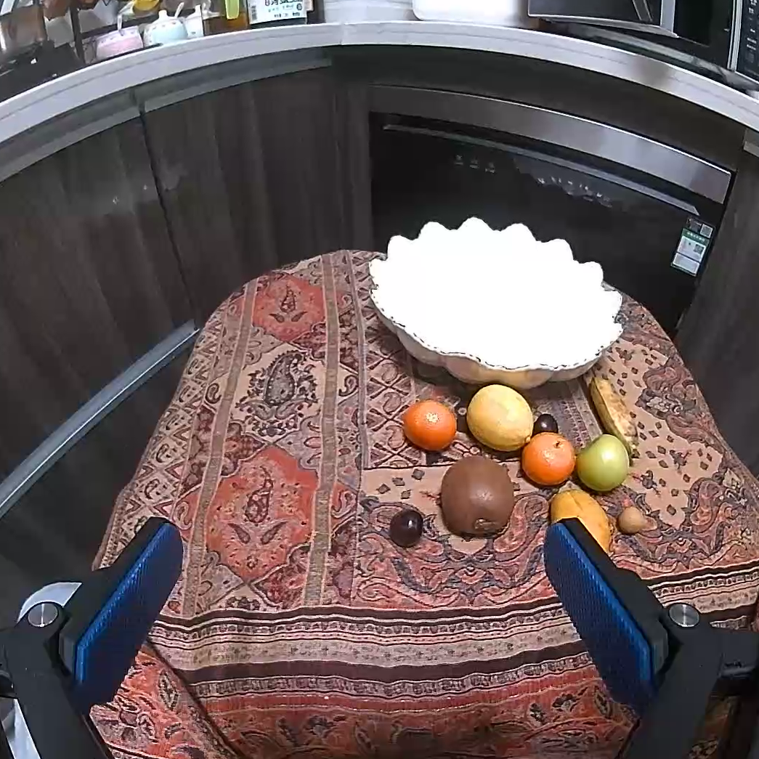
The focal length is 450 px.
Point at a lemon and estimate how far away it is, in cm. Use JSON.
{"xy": [499, 417], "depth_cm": 36.3}
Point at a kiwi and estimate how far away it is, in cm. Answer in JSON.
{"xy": [475, 486], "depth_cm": 31.8}
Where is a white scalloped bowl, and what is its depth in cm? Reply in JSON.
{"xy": [455, 293], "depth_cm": 53.9}
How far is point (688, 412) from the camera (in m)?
0.404
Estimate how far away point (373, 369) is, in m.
0.470
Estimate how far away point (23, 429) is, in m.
0.436
